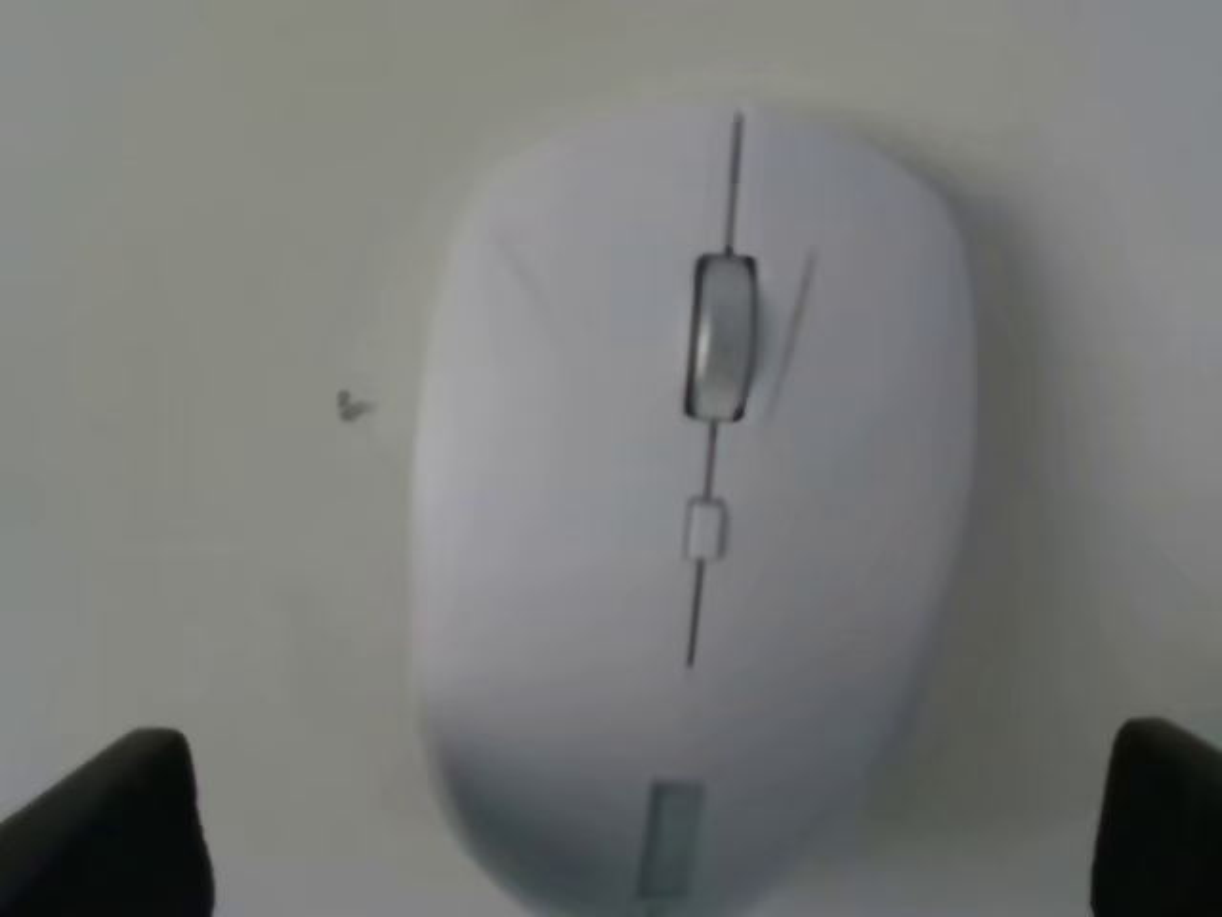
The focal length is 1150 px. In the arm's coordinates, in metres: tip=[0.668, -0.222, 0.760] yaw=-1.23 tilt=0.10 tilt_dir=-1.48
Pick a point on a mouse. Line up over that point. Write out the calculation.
Mouse: pixel (692, 518)
Going straight down, the gripper lands at: (637, 692)
Error right in the picture ~ 0.006 m
Error up in the picture ~ 0.019 m
Picture right, in the arm's axes = (cos(yaw), sin(yaw)) = (cos(-1.23), sin(-1.23)) = (0.334, -0.942)
Picture up, in the arm's axes = (-sin(yaw), cos(yaw)) = (0.942, 0.334)
Move = error right * picture right + error up * picture up = 0.006 * (0.334, -0.942) + 0.019 * (0.942, 0.334) = (0.020, 0.001) m
New position = tip + move = (0.668, -0.222) + (0.020, 0.001) = (0.688, -0.221) m
Distance to move = sqrt(0.020**2 + 0.001**2) = 0.02002 m
Lined up already (within 0.02 m)? 0.02002 >= 0.02, so no
